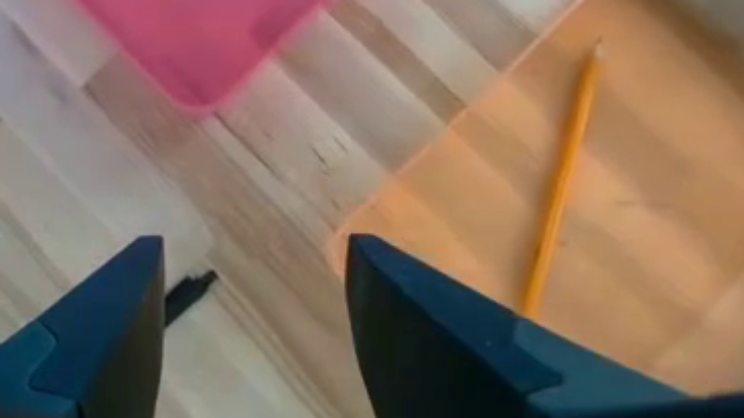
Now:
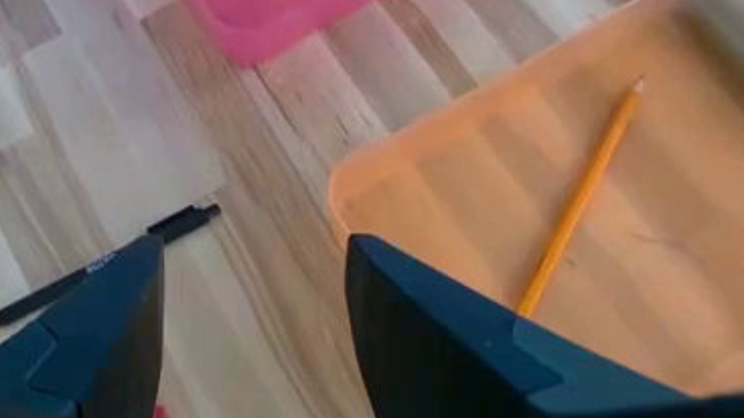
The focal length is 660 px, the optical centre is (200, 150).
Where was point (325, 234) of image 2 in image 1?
[326, 271]
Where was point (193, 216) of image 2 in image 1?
[192, 288]
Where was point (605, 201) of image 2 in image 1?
[585, 174]
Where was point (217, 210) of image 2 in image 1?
[214, 274]
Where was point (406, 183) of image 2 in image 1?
[394, 201]
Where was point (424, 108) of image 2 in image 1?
[395, 117]
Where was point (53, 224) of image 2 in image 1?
hidden
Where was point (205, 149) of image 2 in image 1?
[186, 212]
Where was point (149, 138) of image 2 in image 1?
[124, 214]
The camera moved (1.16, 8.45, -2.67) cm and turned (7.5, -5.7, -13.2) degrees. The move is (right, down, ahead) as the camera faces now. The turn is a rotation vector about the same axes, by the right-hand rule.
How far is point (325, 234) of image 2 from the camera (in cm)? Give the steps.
In image 1: (326, 271)
Lens distortion: small
With the camera's turn undone = (326, 271) rotated by (-7.5, 5.7, 13.2) degrees = (358, 402)
Shift in y = 402 - 234 = 168 px
Pixels from centre = 402 - 150 = 252 px
Depth = (focal length · move down - pixels from centre · move ahead) / shift = (660 · 8.45 - 252 · (-2.67)) / 168 = (5577 - (-672.84)) / 168 = 6249.84 / 168 = 37.2 cm
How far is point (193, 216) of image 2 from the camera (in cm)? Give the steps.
In image 1: (192, 288)
Lens distortion: small
With the camera's turn undone = (192, 288) rotated by (-7.5, 5.7, 13.2) degrees = (215, 383)
Shift in y = 383 - 216 = 167 px
Pixels from centre = 383 - 150 = 233 px
Depth = (focal length · move down - pixels from centre · move ahead) / shift = (660 · 8.45 - 233 · (-2.67)) / 167 = (5577 - (-622.11)) / 167 = 6199.11 / 167 = 37.1 cm
